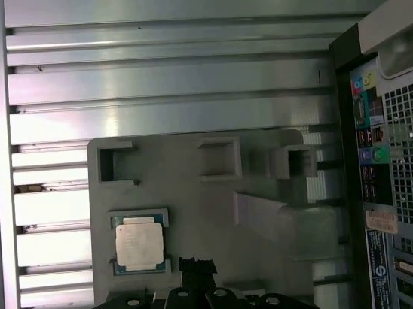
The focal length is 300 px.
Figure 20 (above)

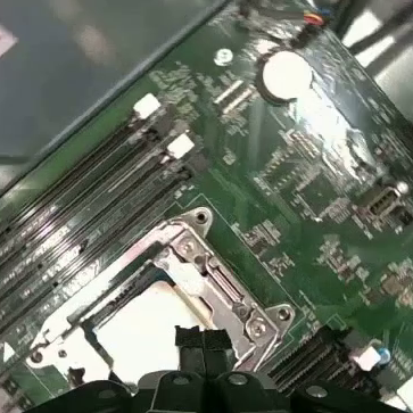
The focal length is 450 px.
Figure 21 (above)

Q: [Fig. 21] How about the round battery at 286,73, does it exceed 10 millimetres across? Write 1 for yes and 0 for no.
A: 1
